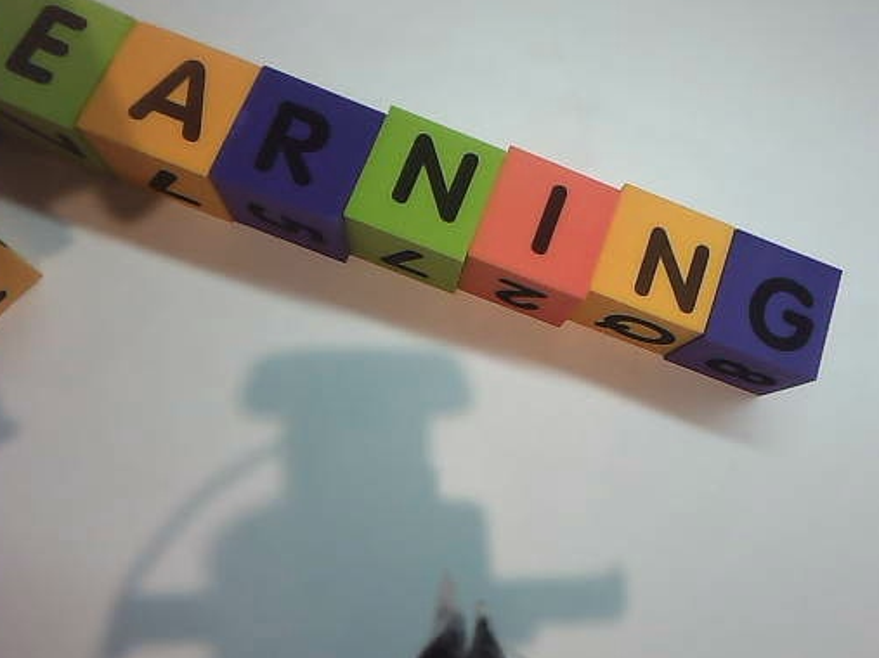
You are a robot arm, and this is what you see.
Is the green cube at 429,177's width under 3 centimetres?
no
